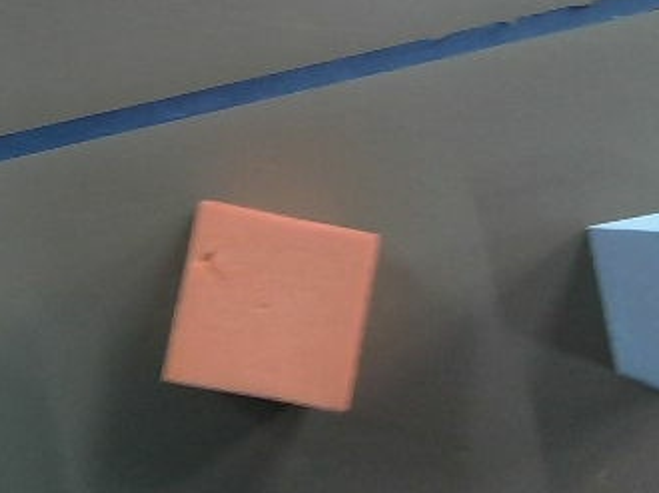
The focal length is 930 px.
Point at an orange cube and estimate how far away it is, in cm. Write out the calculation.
Position in the image: (272, 302)
Edge pixels: (180, 289), (365, 326)
Size in pixels = √((365 - 180)² + (326 - 289)²) = 189 px
Physical size ≈ 6.4 cm
Distance from the camera = focal length · physical size / size in pixels = 930 · 6.4 / 189 = 31.5 cm
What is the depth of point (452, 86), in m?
0.385
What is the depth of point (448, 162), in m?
0.382
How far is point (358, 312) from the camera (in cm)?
31.6
